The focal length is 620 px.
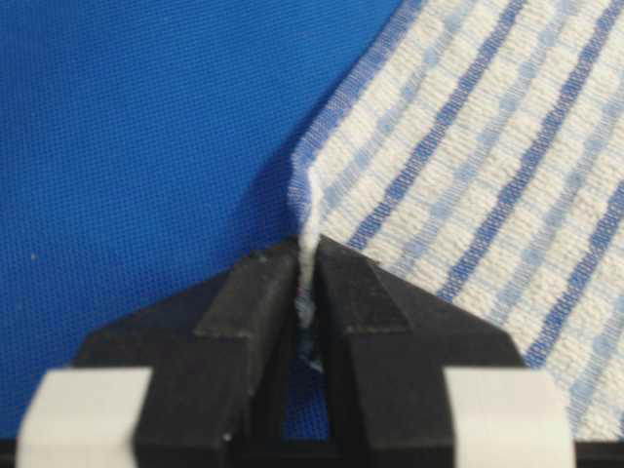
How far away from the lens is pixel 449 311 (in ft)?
0.34

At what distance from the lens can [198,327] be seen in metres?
0.10

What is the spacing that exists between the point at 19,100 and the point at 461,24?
13.3 centimetres

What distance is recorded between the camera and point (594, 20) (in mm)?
191

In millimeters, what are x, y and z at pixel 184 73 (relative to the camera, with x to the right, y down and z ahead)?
(-34, -46, 181)

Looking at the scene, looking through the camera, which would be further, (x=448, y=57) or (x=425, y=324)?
(x=448, y=57)

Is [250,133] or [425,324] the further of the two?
[250,133]

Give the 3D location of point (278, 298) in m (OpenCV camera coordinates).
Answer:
(-0.005, 0.014, 0.122)

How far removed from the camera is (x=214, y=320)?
0.10 metres

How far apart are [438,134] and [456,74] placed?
2.1cm

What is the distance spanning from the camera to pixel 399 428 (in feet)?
0.24

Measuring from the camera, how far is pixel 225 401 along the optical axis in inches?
3.04

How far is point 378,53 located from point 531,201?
6.1 centimetres

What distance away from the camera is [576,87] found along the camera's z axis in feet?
0.61

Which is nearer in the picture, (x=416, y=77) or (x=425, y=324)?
(x=425, y=324)

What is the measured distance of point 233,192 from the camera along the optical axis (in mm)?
172

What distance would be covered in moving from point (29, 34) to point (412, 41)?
0.372 ft
